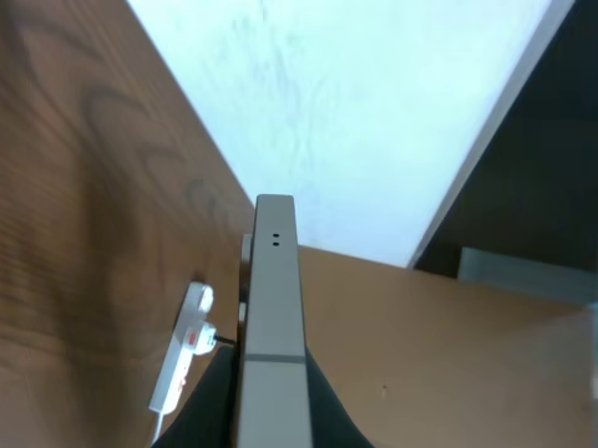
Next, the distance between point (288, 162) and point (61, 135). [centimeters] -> I get 35.3 centimeters.
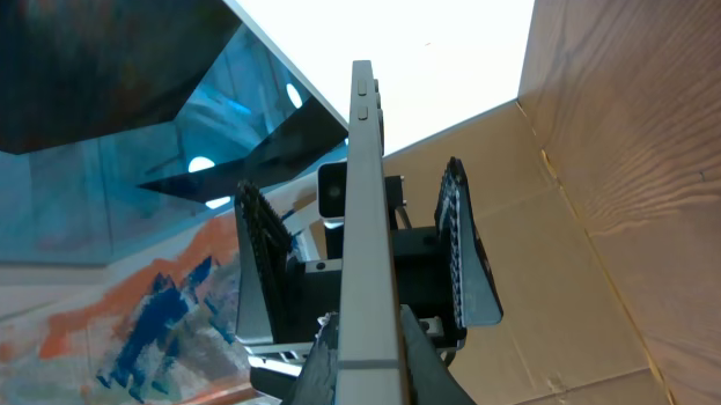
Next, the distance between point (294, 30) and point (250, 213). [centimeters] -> I get 38.5 centimeters.
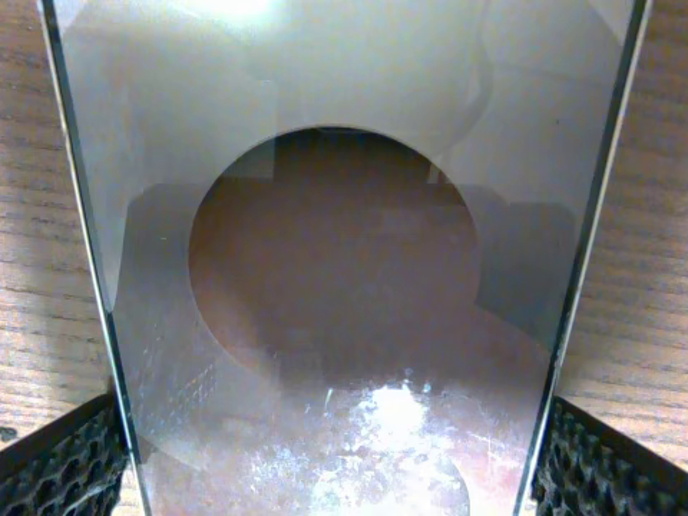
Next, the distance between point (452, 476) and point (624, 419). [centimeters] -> I get 3.8 centimeters.
